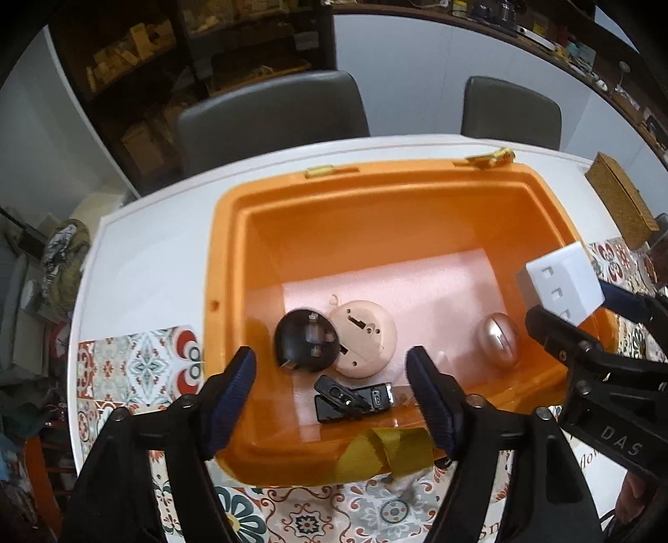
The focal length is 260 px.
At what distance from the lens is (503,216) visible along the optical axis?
224 millimetres

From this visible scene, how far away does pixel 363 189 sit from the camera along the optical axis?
182mm

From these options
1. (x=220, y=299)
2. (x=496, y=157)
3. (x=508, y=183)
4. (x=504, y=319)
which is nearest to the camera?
(x=220, y=299)

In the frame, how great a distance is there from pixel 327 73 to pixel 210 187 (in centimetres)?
30.7

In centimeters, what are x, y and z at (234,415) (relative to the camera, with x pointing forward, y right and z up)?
(8.2, -3.6, -4.9)

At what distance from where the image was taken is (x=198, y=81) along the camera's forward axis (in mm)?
567

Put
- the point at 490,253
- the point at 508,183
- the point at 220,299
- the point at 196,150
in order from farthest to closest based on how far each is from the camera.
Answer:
the point at 196,150, the point at 490,253, the point at 508,183, the point at 220,299

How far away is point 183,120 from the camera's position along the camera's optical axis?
1.156 feet

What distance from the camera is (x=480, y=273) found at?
0.273 m

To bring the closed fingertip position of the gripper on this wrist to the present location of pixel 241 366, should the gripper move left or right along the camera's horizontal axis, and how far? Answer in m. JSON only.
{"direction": "left", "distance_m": 0.035}

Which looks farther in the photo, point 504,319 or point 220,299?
point 504,319

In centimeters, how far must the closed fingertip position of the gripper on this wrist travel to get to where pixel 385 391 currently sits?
10.6

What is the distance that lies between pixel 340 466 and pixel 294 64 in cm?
103.5

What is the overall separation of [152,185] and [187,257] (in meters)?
0.816

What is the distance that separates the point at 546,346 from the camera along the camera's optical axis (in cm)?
9.3

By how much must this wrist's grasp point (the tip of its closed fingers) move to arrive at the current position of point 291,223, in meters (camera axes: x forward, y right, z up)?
(0.068, -0.031, 0.083)

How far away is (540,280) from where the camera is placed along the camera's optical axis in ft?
0.355

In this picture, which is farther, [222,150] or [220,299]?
[222,150]

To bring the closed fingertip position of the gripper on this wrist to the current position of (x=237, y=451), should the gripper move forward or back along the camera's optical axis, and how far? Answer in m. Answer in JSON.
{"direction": "back", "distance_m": 0.029}

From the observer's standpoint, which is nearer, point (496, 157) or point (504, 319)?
point (496, 157)

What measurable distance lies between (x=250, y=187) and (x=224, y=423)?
15.9cm

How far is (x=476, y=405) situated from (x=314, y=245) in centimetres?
18.9

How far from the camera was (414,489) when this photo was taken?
0.622 ft

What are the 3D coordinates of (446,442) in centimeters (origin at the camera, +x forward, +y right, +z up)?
(6.4, 3.6, -5.0)

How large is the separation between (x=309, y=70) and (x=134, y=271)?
0.829 m

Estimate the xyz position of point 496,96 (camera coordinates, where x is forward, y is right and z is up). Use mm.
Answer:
(358, 360, 409)

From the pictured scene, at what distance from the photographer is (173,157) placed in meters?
0.817
